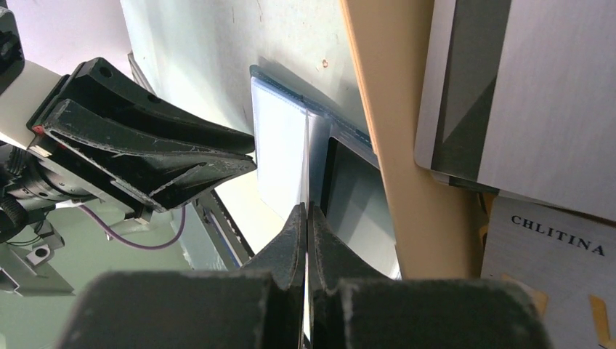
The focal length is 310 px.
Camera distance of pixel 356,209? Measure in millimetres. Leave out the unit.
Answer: 164
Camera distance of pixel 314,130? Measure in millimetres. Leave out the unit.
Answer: 158
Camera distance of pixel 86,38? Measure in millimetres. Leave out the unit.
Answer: 617
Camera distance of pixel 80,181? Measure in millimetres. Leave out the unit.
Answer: 204
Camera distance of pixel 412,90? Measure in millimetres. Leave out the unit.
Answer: 82
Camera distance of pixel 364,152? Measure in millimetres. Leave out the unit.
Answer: 137
